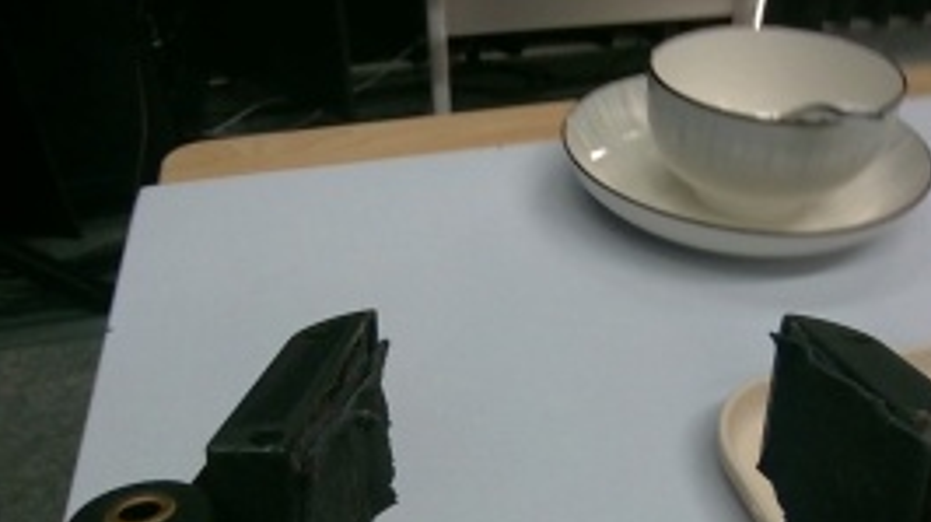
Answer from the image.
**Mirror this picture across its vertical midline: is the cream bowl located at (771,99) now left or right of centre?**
Left

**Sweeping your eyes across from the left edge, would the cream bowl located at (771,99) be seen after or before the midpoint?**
After

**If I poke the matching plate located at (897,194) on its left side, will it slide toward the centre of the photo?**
No

